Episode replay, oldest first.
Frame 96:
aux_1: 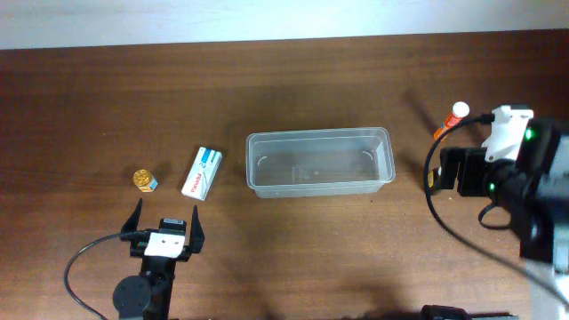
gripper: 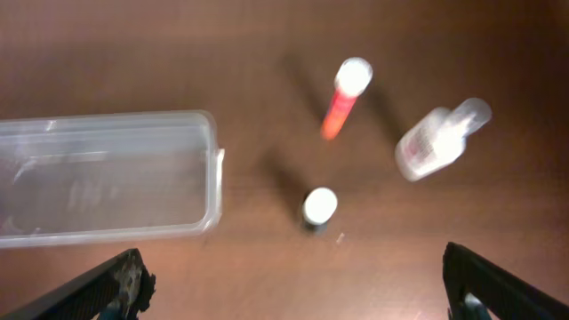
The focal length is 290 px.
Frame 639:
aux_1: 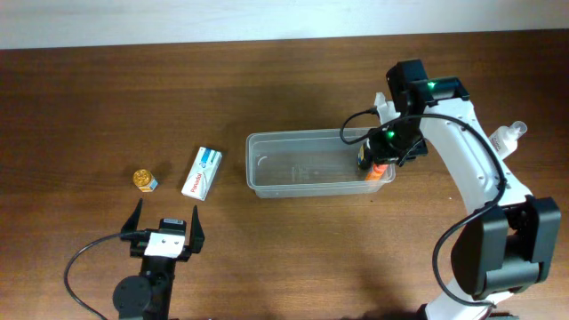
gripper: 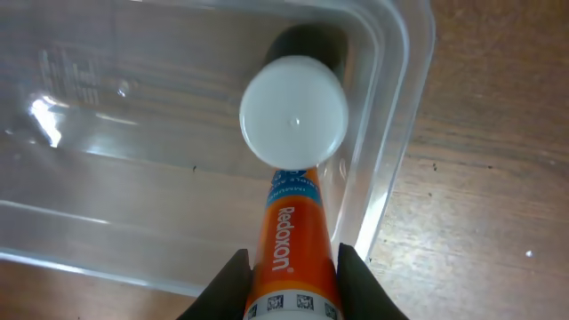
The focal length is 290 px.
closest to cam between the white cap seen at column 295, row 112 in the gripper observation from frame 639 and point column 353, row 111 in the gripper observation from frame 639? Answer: The white cap seen at column 295, row 112 in the gripper observation from frame 639.
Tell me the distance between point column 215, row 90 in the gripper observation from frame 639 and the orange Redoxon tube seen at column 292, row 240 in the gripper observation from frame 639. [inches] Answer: ~5.3 inches.
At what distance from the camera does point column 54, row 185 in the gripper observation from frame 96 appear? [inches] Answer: ~15.9 inches.
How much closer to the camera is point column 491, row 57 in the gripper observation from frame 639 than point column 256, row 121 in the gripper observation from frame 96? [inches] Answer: 10.9 inches.
